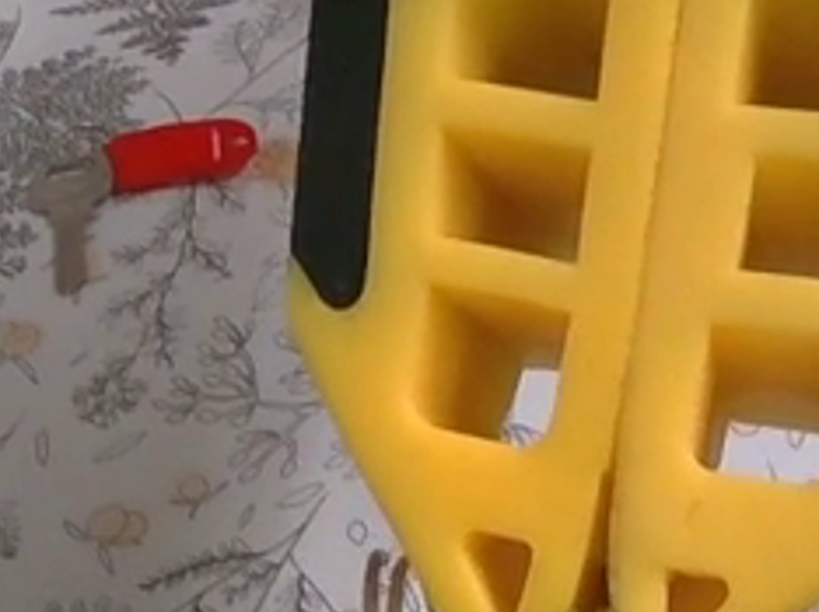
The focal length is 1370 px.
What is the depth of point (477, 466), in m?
0.096
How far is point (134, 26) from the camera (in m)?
0.451
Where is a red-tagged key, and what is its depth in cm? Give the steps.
Position in the image: (187, 152)
Endpoints: (111, 164), (256, 143)
Size in the image = sqrt((256 - 111)^2 + (164 - 143)^2) = 147 px
Physical size ≈ 4.2 cm
Depth = focal length * physical size / size in the image = 1370 * 4.2 / 147 = 39.1 cm
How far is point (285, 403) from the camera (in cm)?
33.9
